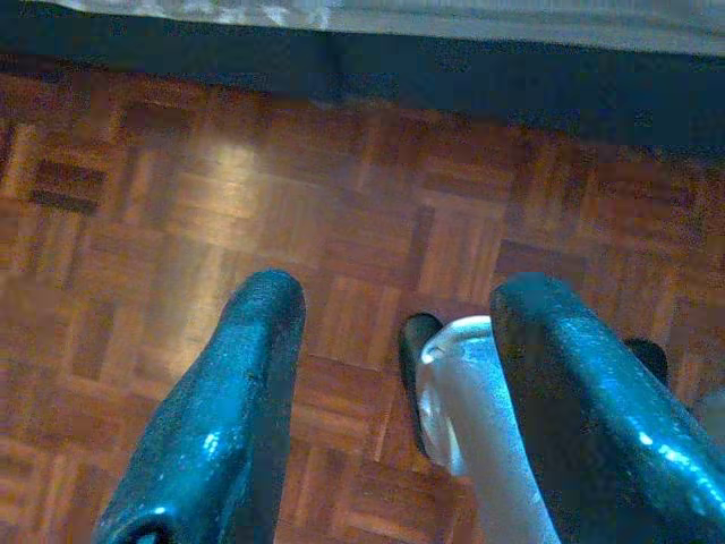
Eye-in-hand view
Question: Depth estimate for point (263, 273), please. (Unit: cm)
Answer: 10.0 cm

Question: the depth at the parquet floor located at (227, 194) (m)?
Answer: 0.705 m

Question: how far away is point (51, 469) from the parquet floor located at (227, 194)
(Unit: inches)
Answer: 20.3 in

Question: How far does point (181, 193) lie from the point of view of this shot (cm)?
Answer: 71.3 cm

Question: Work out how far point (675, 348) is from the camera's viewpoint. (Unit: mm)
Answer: 635 mm

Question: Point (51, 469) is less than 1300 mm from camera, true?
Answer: Yes

